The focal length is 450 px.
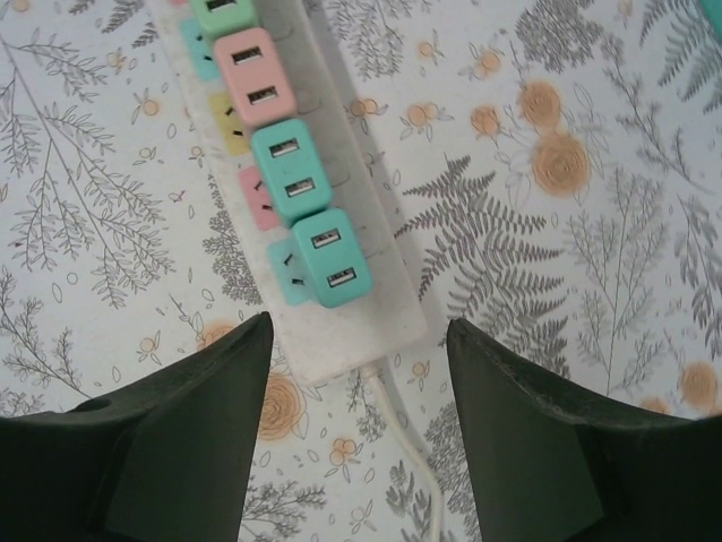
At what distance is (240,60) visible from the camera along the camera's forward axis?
0.19 meters

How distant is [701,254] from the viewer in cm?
29.8

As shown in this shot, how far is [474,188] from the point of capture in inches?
10.99

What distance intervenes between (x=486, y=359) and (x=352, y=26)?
242mm

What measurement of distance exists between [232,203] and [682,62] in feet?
1.02

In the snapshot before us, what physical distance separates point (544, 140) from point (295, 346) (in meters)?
0.20

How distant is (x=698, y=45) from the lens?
0.30 m

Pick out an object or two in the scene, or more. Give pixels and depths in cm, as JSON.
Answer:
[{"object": "end teal plug", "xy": [329, 258], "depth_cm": 19.0}]

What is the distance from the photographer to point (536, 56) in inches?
11.25

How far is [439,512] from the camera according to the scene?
271mm

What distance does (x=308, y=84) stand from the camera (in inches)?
9.32

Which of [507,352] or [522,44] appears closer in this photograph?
[507,352]

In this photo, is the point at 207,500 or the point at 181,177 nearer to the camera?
the point at 207,500

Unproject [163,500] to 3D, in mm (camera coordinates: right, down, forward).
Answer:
(-32, 37, 72)

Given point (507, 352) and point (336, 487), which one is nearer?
point (507, 352)

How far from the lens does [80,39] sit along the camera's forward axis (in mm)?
252

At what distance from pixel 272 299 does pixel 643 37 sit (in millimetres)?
299

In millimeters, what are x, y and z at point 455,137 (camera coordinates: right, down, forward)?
(59, -84, 278)
